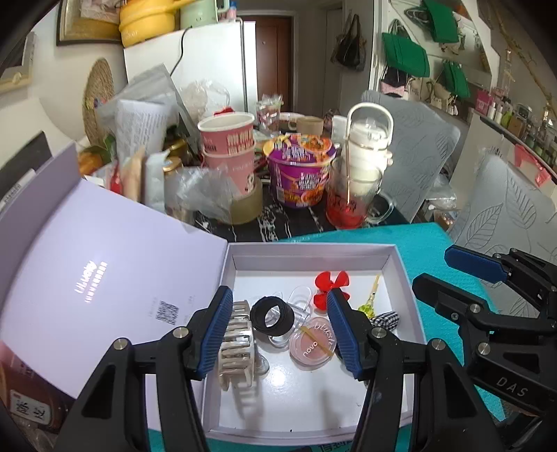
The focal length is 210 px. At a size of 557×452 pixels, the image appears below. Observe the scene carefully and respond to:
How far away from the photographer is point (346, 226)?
1.177 feet

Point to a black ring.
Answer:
(273, 315)

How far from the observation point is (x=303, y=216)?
39.7cm

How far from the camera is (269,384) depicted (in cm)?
19.2

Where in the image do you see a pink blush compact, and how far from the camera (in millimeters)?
(313, 342), 205 millimeters

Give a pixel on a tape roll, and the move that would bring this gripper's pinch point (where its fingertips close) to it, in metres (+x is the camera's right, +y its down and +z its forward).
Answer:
(247, 203), offset (-0.052, -0.089, 0.236)

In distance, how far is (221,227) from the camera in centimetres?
37.5

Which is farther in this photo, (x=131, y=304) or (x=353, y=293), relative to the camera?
(x=353, y=293)

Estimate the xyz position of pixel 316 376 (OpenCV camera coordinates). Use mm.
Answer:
(43, 157, 197)

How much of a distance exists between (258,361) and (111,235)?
208 millimetres

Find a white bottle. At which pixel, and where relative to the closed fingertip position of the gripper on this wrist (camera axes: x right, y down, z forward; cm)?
(369, 146), offset (17.1, -20.0, 21.6)

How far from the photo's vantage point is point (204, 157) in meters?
0.306

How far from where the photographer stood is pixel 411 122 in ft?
1.758

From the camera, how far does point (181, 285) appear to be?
0.191 metres

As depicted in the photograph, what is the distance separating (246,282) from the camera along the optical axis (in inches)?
11.09

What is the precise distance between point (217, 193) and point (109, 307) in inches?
7.97

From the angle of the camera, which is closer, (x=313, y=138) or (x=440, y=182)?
(x=313, y=138)

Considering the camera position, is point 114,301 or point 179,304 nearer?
point 114,301

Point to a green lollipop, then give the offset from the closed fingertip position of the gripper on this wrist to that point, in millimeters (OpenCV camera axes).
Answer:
(367, 306), offset (110, 52, 102)

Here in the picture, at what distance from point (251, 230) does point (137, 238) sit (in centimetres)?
20.8

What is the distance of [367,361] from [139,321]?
0.581 feet

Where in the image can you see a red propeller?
(329, 283)

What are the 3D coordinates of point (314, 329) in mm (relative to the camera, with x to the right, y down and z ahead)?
(40, 100, 211)
